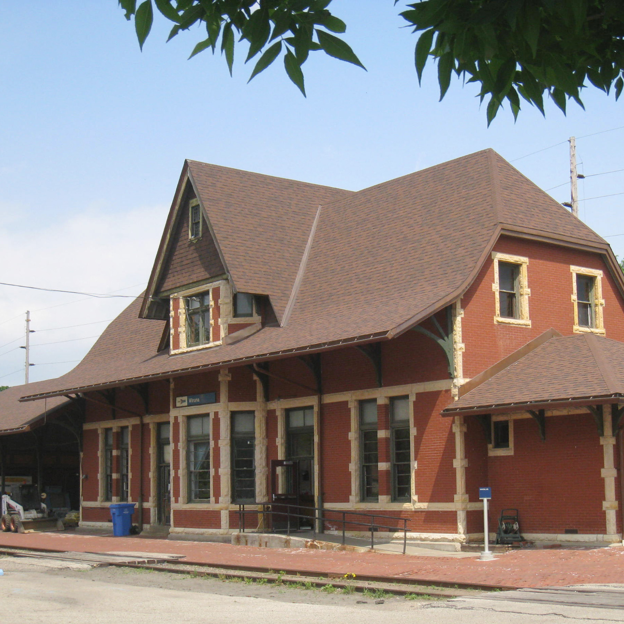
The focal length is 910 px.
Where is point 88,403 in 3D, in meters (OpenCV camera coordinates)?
(-7.49, 3.07, 30.55)

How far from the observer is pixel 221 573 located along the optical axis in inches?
610

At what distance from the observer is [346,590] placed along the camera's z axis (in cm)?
1309

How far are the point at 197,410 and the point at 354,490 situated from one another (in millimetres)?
5338

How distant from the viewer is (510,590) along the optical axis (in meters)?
12.1

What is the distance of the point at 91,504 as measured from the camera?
96.2 feet

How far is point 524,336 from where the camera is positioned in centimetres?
2039

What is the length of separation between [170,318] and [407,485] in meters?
9.83

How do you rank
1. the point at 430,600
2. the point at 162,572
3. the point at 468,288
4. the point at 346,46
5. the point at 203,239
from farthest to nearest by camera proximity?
the point at 203,239
the point at 468,288
the point at 162,572
the point at 430,600
the point at 346,46

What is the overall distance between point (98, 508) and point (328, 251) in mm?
11489

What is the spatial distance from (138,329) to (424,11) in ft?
89.5

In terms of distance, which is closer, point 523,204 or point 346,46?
point 346,46

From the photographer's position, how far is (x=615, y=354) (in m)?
18.5

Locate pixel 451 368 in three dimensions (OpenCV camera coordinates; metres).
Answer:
(2.85, 1.16, 18.67)

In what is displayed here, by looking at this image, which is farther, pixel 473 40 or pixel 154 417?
pixel 154 417

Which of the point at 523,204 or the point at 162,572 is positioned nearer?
the point at 162,572

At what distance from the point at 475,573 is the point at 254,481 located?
9866 mm

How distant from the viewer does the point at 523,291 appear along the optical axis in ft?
66.9

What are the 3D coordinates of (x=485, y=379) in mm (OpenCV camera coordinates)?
(3645, 1419, 19203)

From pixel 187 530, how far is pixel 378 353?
744cm

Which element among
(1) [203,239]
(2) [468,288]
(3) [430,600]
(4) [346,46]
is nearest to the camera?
(4) [346,46]

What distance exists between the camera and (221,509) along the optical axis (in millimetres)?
22609

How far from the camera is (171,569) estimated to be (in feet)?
53.4
